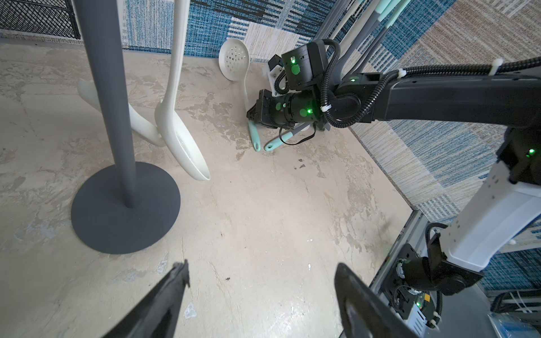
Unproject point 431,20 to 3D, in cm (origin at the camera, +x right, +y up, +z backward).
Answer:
(49.7, 39.3, -55.2)

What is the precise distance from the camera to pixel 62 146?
11.46 inches

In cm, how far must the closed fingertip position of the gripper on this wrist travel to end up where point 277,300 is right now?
27.5

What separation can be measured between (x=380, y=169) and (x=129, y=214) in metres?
0.804

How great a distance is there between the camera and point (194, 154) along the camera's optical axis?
0.717ft

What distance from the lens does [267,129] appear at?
1.720ft

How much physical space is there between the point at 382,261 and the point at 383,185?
0.264 m

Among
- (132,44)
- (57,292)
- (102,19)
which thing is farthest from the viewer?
(132,44)

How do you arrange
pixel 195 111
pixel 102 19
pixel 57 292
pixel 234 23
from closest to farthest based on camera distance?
pixel 102 19
pixel 57 292
pixel 195 111
pixel 234 23

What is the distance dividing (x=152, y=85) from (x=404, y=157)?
812 millimetres

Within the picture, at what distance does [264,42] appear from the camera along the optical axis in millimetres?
690

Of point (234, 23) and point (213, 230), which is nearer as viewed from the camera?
point (213, 230)

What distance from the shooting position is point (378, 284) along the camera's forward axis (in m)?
0.423

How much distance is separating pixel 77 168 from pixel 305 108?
381 mm

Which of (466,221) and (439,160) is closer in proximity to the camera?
(466,221)

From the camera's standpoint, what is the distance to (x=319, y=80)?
12.62 inches

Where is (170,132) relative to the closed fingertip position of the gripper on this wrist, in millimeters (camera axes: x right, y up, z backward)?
(-87, 78, -84)

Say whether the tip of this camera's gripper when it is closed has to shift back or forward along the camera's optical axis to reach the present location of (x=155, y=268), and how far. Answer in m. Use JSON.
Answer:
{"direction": "forward", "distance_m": 0.171}

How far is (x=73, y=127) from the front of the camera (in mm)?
311

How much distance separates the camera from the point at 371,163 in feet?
2.234

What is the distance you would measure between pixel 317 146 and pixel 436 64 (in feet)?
1.376

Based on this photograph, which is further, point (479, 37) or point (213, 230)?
point (479, 37)

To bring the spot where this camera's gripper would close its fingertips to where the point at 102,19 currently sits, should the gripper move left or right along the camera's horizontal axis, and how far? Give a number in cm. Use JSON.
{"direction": "left", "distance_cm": 8.3}

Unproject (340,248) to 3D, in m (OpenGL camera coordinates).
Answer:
(0.178, -0.178, -0.427)

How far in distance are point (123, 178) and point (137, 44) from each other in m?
0.425

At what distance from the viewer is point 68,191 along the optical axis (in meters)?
0.267

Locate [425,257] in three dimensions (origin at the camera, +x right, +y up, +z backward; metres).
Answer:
(0.366, -0.196, -0.422)
